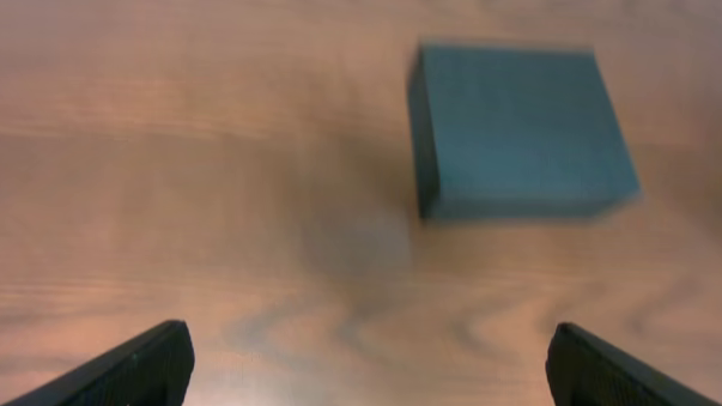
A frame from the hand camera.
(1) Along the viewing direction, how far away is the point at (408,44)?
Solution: about 51.9 cm
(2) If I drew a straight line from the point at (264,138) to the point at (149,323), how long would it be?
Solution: about 22.0 cm
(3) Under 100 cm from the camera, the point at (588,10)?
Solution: yep
